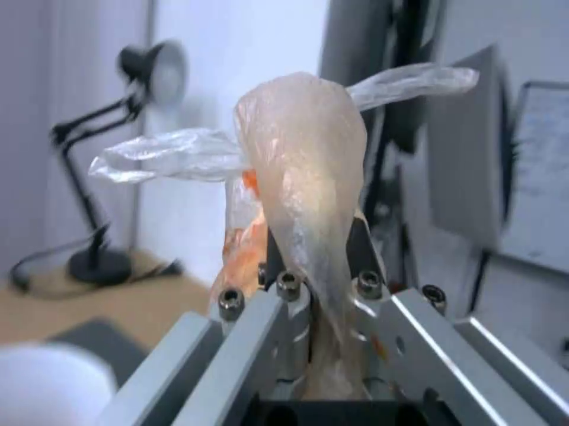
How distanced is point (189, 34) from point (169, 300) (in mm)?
533

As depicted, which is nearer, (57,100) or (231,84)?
(231,84)

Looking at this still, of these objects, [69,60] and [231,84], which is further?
[69,60]

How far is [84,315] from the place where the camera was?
51.2 centimetres

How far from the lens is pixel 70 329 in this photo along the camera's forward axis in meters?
0.468

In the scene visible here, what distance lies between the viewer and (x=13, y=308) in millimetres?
484

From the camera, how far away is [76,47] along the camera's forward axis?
924mm

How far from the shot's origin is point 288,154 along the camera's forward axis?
117mm

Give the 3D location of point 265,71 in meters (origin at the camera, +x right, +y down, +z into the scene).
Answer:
(-0.048, -0.255, 0.685)

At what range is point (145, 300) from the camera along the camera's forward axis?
1.950 feet

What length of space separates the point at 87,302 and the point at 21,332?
0.105m

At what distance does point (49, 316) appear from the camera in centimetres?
48.7

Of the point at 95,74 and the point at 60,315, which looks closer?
the point at 60,315

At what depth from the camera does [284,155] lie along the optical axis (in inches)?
4.62

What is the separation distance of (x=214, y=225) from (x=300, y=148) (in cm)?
71.6

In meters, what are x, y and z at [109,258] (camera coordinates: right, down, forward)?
(-0.422, 0.079, 0.685)

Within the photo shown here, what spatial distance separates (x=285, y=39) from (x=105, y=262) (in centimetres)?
56.6

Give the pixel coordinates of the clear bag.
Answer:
(303, 178)
